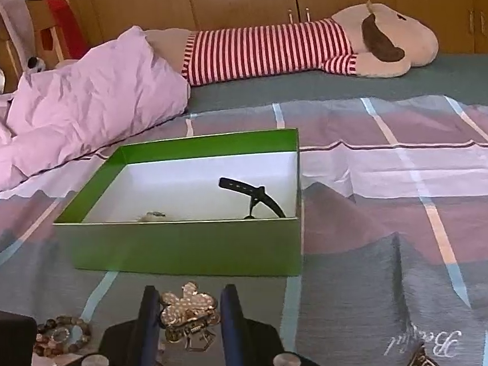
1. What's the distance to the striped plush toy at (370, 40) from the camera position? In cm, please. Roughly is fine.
83 centimeters.
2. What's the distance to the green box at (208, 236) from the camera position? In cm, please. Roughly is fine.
33 centimeters.
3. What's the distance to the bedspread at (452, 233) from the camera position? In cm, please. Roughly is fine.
32 centimeters.
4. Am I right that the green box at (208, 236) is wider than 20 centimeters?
Yes.
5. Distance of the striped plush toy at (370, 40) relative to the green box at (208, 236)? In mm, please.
857 millimeters.
